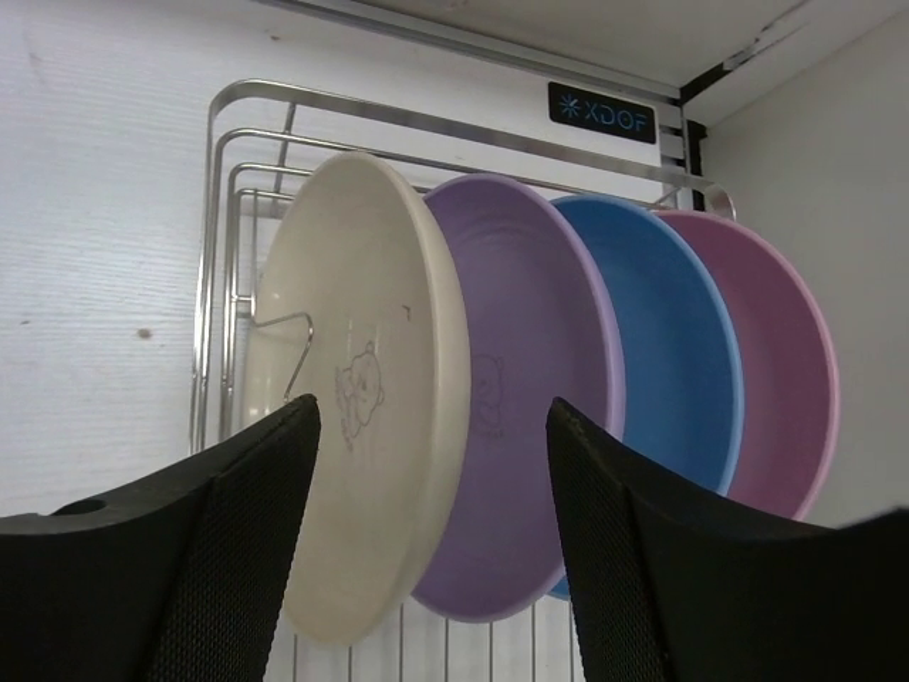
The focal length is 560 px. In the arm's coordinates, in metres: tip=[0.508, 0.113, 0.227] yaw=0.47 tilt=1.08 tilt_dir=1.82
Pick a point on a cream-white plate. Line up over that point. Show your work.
Cream-white plate: pixel (369, 398)
Where the gripper would land: (385, 416)
Error right in the picture: about -0.001 m
Error up in the picture: about 0.007 m
Picture right, in the arm's axes = (cos(yaw), sin(yaw)) = (cos(0.47), sin(0.47)) = (0.892, 0.453)
Picture up, in the arm's axes = (-sin(yaw), cos(yaw)) = (-0.453, 0.892)
Move = error right * picture right + error up * picture up = -0.001 * (0.892, 0.453) + 0.007 * (-0.453, 0.892) = (-0.004, 0.006) m
Target = tip + move = (0.508, 0.113) + (-0.004, 0.006) = (0.504, 0.119) m
Length of the move = sqrt((-0.004)^2 + 0.006^2) = 0.007 m
Already lined up (within 0.02 m)? 0.007 < 0.02, so yes
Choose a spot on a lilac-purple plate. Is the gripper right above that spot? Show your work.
Lilac-purple plate: pixel (533, 384)
Where the gripper would land: (385, 416)
Error right in the picture: about 0.068 m
Error up in the picture: about 0.015 m
Picture right, in the arm's axes = (cos(yaw), sin(yaw)) = (cos(0.47), sin(0.47)) = (0.892, 0.453)
Picture up, in the arm's axes = (-sin(yaw), cos(yaw)) = (-0.453, 0.892)
Move = error right * picture right + error up * picture up = 0.068 * (0.892, 0.453) + 0.015 * (-0.453, 0.892) = (0.054, 0.044) m
Target = tip + move = (0.508, 0.113) + (0.054, 0.044) = (0.562, 0.157) m
Length of the move = sqrt(0.054^2 + 0.044^2) = 0.070 m
Lined up (within 0.02 m)? 0.070 >= 0.02, so no
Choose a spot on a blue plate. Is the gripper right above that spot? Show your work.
Blue plate: pixel (675, 370)
Where the gripper would land: (385, 416)
Error right in the picture: about 0.129 m
Error up in the picture: about 0.022 m
Picture right, in the arm's axes = (cos(yaw), sin(yaw)) = (cos(0.47), sin(0.47)) = (0.892, 0.453)
Picture up, in the arm's axes = (-sin(yaw), cos(yaw)) = (-0.453, 0.892)
Move = error right * picture right + error up * picture up = 0.129 * (0.892, 0.453) + 0.022 * (-0.453, 0.892) = (0.105, 0.078) m
Target = tip + move = (0.508, 0.113) + (0.105, 0.078) = (0.613, 0.191) m
Length of the move = sqrt(0.105^2 + 0.078^2) = 0.131 m
Lined up (within 0.02 m)? 0.131 >= 0.02, so no
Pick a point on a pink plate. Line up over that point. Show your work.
Pink plate: pixel (781, 370)
Where the gripper would land: (385, 416)
Error right in the picture: about 0.180 m
Error up in the picture: about 0.024 m
Picture right, in the arm's axes = (cos(yaw), sin(yaw)) = (cos(0.47), sin(0.47)) = (0.892, 0.453)
Picture up, in the arm's axes = (-sin(yaw), cos(yaw)) = (-0.453, 0.892)
Move = error right * picture right + error up * picture up = 0.180 * (0.892, 0.453) + 0.024 * (-0.453, 0.892) = (0.150, 0.103) m
Target = tip + move = (0.508, 0.113) + (0.150, 0.103) = (0.658, 0.216) m
Length of the move = sqrt(0.150^2 + 0.103^2) = 0.182 m
Already lined up (within 0.02 m)? 0.182 >= 0.02, so no
